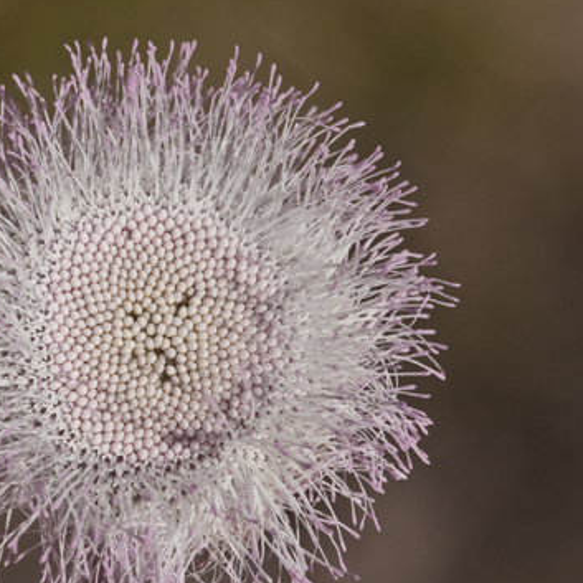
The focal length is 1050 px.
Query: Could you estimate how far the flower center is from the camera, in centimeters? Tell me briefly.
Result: Roughly 6.3 cm from the viewpoint.
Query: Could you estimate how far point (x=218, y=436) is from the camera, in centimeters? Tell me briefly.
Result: Roughly 6.4 cm from the viewpoint.
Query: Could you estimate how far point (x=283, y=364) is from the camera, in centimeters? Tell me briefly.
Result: Roughly 6.4 cm from the viewpoint.
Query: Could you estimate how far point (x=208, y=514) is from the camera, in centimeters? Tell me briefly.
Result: Roughly 6.5 cm from the viewpoint.
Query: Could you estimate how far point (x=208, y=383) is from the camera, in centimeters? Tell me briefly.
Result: Roughly 6.4 cm from the viewpoint.
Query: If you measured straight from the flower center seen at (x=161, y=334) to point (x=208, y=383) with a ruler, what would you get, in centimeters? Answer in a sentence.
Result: It comes to 0.4 cm.
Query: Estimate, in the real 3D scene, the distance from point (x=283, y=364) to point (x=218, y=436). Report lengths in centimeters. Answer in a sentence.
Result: They're about 0.6 cm apart.
